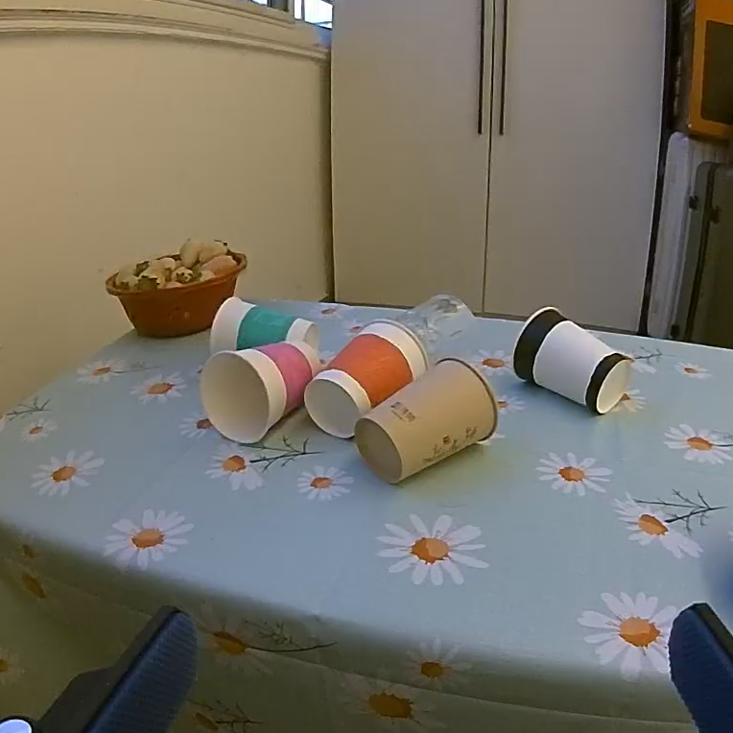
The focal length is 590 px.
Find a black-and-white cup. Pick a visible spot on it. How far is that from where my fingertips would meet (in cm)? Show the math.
Where the fingertips would meet: pixel (434, 614), depth ≈ 12.9 cm
Black-and-white cup: pixel (574, 359), depth ≈ 49.1 cm
Forward = object depth − fingertip depth = 49.1 − 12.9 = 36.2 cm
Right of the fingertips ≈ 12.3 cm
Down from the fingertips ≈ -11.6 cm
Distance = √(forward² + right² + down²) = √(36.2² + 12.3² + (-11.6)²) = 40.0 cm
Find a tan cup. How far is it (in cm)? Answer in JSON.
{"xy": [428, 421], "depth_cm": 39.6}
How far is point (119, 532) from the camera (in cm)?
35.6
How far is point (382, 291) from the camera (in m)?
1.904
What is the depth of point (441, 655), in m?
0.292
